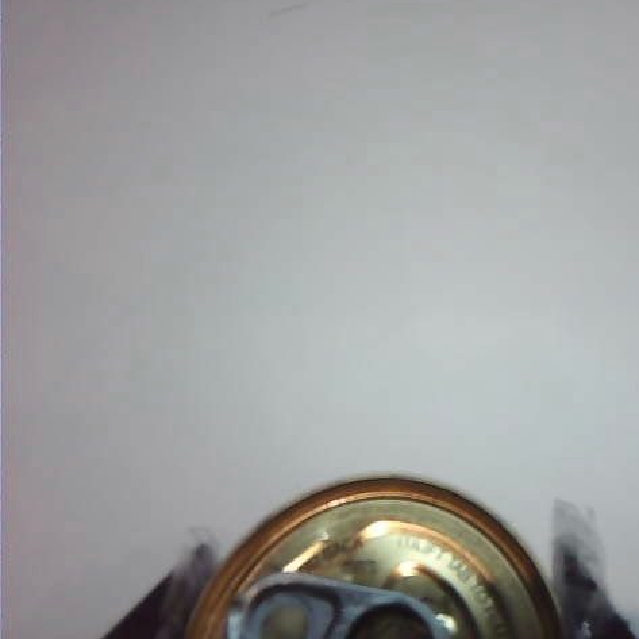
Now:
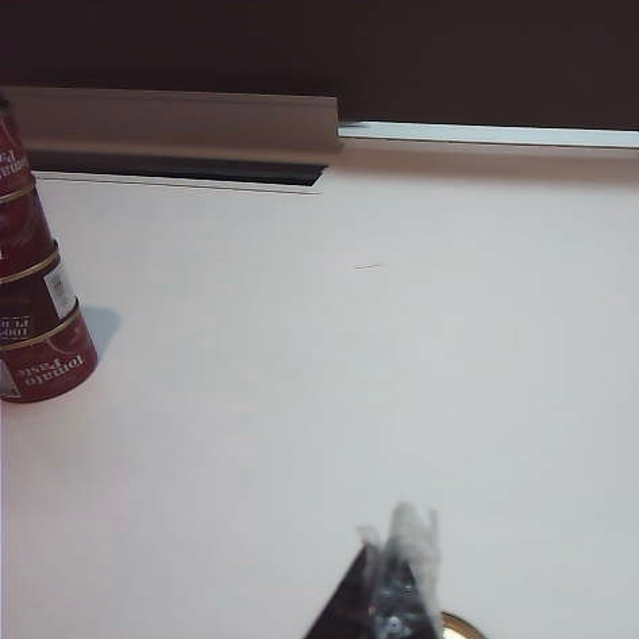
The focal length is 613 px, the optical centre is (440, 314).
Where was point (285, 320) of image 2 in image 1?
[175, 96]
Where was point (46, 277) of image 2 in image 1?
out of view
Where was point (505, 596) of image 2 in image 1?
[494, 422]
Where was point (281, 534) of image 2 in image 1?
[184, 376]
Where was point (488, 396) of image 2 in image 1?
[456, 162]
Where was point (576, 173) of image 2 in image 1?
out of view
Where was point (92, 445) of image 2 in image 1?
out of view
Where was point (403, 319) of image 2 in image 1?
[335, 74]
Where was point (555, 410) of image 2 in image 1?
[550, 168]
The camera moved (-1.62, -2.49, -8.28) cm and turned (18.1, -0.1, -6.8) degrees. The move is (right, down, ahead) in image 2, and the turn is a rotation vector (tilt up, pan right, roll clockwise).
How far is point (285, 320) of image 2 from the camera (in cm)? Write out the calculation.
In image 1: (175, 96)
Lens distortion: small
Without the rotation = (175, 96) rotated by (-18.1, 0.1, 6.8) degrees = (208, 271)
Disparity in x = 208 - 285 = -77 px
Pixels from centre = 208 - 440 = -232 px
Depth = (focal length · move right - pixels from centre · move ahead) / disparity = (613 · (-1.62) - (-232) · (-8.28)) / (-77) = (-993.06 - 1920.96) / (-77) = -2914.02 / (-77) = 37.8 cm
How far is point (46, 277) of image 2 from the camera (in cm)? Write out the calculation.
In image 1: out of view, so can't triangulate
Depth ≈ 30.2 cm
